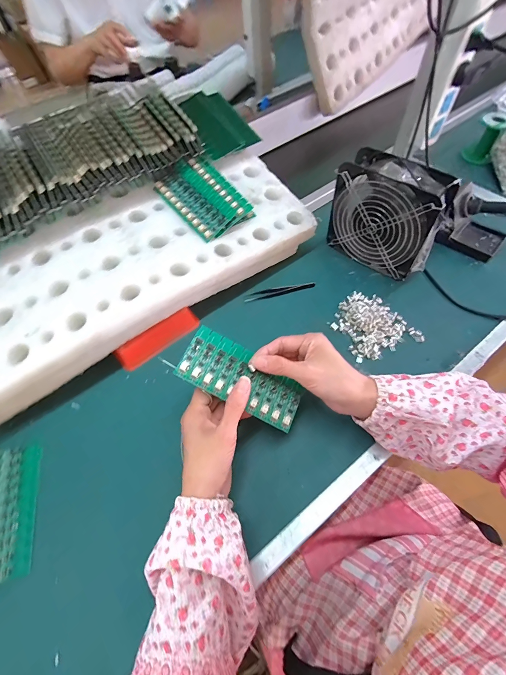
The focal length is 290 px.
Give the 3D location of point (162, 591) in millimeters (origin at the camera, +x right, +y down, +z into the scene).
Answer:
(-74, 208, 239)

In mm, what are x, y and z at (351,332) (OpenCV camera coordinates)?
(145, -8, 433)

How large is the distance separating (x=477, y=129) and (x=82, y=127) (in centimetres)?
72.0

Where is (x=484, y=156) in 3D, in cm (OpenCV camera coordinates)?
(47.2, -36.8, 59.6)

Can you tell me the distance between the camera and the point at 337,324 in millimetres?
441

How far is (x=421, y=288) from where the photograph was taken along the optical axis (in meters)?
0.46

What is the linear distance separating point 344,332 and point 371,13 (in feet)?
2.29

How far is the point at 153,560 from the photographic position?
0.24 metres

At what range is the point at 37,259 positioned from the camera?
39.4 centimetres

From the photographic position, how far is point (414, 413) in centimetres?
28.6

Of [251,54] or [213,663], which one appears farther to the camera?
[251,54]

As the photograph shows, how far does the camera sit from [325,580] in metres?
0.38

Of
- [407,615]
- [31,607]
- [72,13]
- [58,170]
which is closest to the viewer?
[407,615]

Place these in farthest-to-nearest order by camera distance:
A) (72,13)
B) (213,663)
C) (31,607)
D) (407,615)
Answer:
(72,13) > (31,607) > (407,615) > (213,663)

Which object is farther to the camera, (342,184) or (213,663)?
(342,184)

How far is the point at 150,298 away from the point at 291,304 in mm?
224

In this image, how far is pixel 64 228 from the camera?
418 mm

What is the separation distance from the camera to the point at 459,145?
2.009ft

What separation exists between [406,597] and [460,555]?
65 millimetres

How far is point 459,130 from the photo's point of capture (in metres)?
0.60

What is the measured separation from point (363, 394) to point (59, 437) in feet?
1.27

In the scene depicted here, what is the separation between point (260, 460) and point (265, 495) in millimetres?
38

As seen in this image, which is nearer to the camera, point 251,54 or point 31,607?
point 31,607
